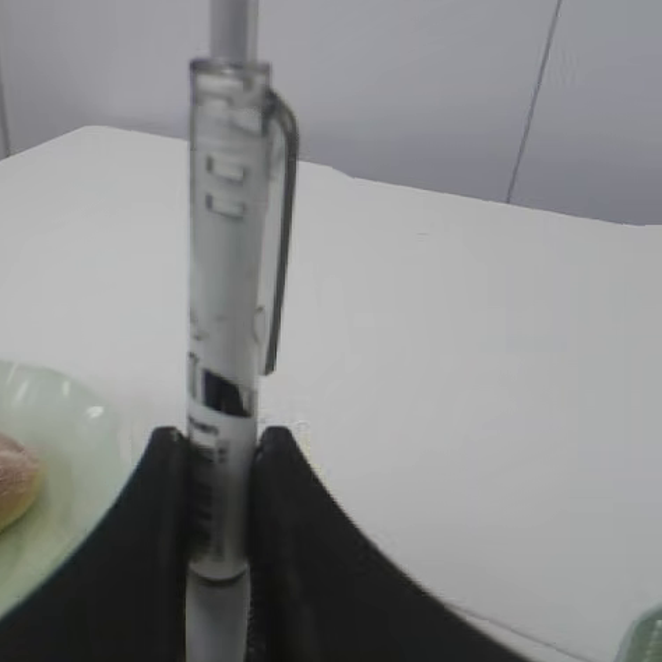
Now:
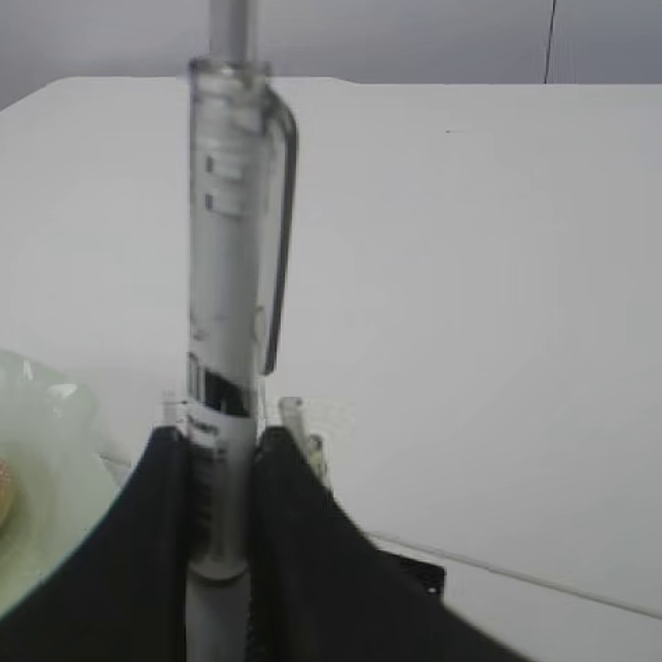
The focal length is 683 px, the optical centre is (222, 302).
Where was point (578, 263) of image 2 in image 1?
[507, 363]
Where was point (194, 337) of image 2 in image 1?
moved
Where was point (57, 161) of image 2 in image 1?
[84, 205]
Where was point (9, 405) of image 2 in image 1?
[45, 414]
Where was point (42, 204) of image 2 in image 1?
[69, 243]
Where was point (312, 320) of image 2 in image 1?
[289, 378]
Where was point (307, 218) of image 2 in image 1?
[296, 291]
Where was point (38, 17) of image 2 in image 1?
[78, 69]
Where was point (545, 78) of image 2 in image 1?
[511, 196]
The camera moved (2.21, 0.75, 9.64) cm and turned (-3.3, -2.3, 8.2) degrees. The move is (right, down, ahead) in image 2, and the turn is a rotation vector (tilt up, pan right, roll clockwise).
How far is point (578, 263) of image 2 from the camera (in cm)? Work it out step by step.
Same point in image 1: (507, 363)
Lens distortion: small
With the camera's turn undone = (507, 363) rotated by (3.3, 2.3, -8.2) degrees = (542, 281)
Parallax in x = 542 - 578 = -36 px
Pixels from centre = 542 - 222 = 320 px
Depth = (focal length · move right - pixels from centre · move ahead) / parallax = (683 · 2.21 - 320 · 9.64) / (-36) = (1509.43 - 3084.8) / (-36) = -1575.37 / (-36) = 43.8 cm
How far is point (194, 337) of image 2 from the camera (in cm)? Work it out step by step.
Same point in image 1: it moved, so can't triangulate
Depth ≈ 10.1 cm
